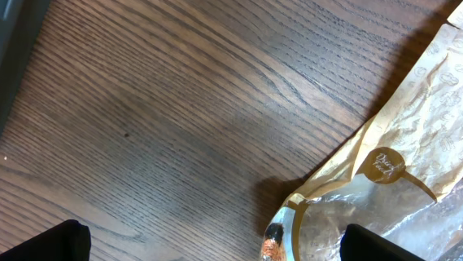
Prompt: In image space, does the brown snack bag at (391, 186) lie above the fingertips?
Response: Yes.

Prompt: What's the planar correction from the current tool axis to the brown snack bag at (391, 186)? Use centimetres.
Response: The alignment correction needed for the brown snack bag at (391, 186) in gripper coordinates is 10.9 centimetres to the right and 2.1 centimetres down.

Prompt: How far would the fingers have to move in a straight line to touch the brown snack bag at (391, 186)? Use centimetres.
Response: Right now, the brown snack bag is 12.7 centimetres from the gripper tips.

